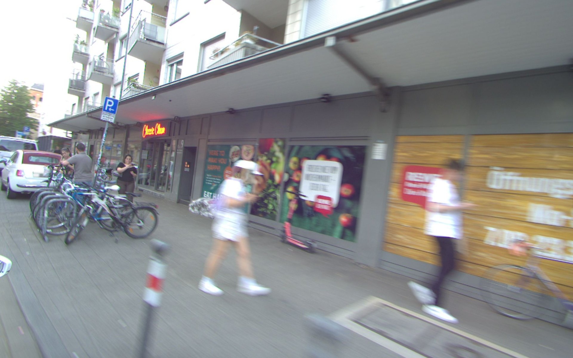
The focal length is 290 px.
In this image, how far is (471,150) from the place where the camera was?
473 centimetres

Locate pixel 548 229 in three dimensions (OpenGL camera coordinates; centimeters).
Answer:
(359, -56, -405)

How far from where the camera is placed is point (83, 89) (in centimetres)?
2395

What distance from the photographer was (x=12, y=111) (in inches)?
2026

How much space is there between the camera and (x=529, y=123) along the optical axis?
427 centimetres

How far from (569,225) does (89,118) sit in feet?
68.8

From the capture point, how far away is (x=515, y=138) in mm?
4377

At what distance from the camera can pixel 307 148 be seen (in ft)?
23.5

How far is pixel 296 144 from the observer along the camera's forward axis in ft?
24.2

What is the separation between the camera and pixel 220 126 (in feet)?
32.8

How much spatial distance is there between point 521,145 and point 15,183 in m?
12.4

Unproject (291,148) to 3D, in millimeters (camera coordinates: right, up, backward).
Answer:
(85, 952, -7566)

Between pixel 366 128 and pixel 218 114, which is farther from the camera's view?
pixel 218 114

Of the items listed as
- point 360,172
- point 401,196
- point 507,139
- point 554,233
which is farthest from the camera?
point 360,172

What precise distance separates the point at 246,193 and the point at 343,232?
320 centimetres

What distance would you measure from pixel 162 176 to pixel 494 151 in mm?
15052

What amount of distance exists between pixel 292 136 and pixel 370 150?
2325 mm

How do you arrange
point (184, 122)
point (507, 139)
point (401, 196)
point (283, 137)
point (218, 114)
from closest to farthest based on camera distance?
point (507, 139)
point (401, 196)
point (283, 137)
point (218, 114)
point (184, 122)

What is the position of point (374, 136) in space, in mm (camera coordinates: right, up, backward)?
(1722, 961, -5844)

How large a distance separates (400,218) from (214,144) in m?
6.85

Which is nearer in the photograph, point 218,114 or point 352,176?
point 352,176

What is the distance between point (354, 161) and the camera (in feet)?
20.4
